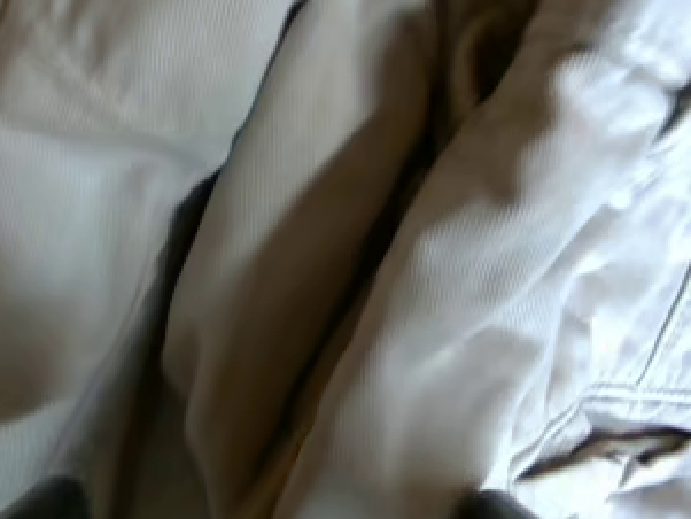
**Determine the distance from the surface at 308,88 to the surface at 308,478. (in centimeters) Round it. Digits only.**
5

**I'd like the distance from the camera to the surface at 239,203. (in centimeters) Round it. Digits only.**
10

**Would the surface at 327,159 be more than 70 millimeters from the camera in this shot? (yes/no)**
Yes

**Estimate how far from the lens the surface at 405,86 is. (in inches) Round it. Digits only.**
4

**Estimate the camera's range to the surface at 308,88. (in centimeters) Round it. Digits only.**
10

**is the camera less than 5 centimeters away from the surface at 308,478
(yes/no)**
No

